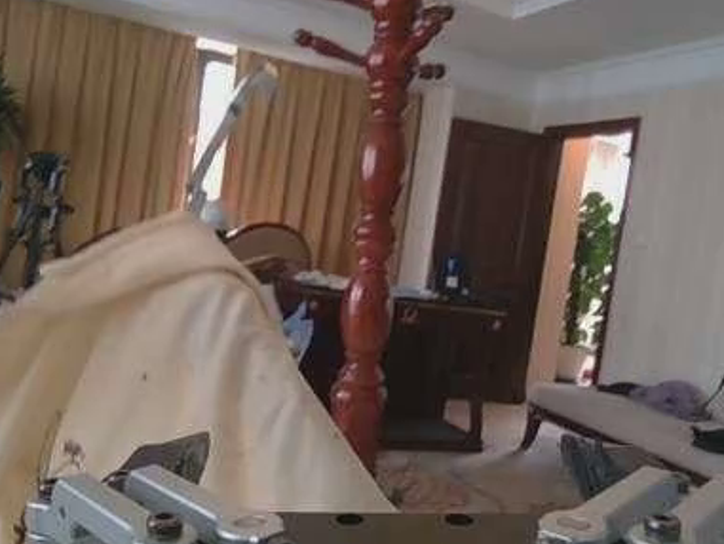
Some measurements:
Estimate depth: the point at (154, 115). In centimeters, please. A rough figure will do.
It's about 494 centimeters away.
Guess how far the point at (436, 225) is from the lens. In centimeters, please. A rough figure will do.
The point at (436, 225) sits about 536 centimeters away.
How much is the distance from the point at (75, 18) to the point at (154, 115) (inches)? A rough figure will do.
Around 30 inches, point to point.
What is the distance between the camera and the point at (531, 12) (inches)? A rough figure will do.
It's roughly 168 inches from the lens.
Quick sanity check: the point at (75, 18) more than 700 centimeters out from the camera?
No.
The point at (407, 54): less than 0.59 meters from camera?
No.
